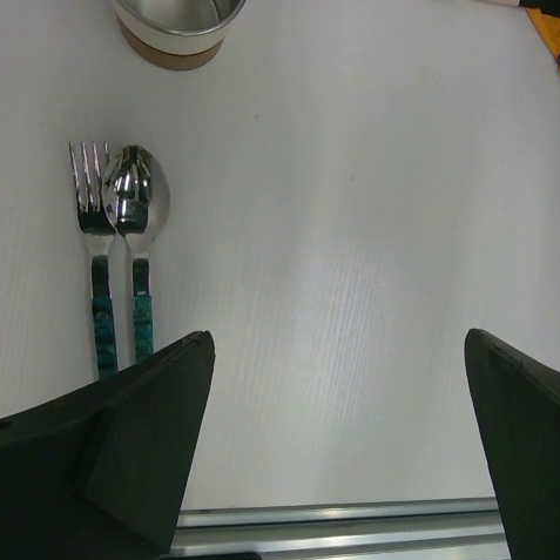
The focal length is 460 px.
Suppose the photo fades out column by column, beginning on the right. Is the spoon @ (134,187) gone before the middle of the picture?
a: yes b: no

b

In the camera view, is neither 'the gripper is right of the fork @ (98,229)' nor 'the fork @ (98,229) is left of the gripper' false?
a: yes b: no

a

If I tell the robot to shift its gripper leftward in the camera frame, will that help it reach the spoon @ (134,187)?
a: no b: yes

b

